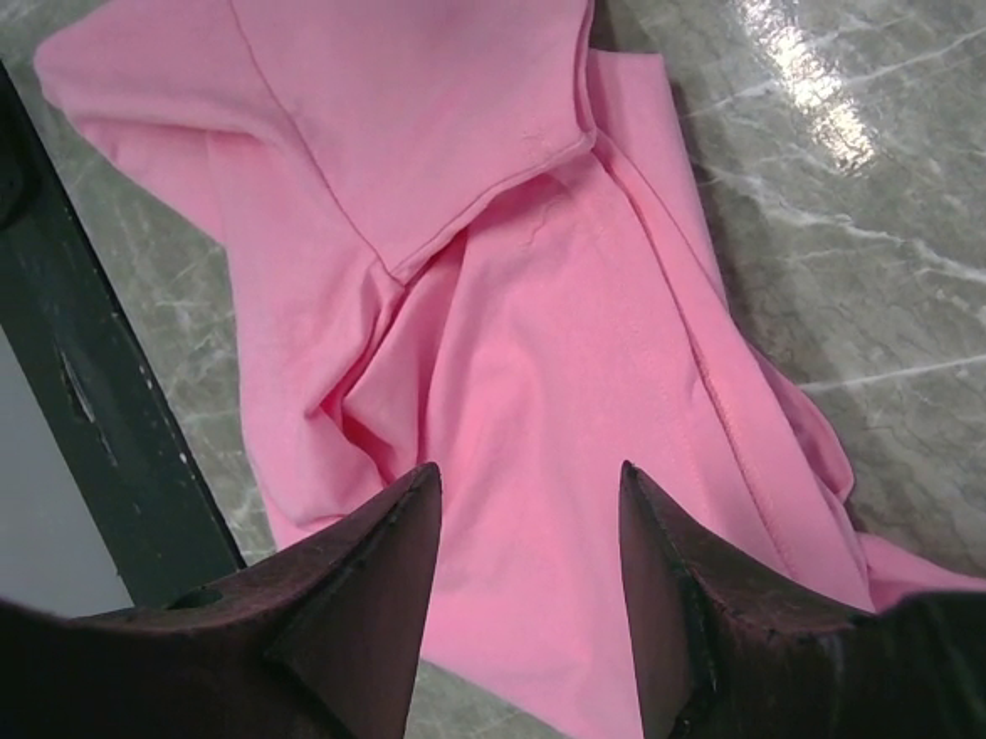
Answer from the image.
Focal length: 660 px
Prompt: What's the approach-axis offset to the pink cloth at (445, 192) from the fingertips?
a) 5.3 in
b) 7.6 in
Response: a

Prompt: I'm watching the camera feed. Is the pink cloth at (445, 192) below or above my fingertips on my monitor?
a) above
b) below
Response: a

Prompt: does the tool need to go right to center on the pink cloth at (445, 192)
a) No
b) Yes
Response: a

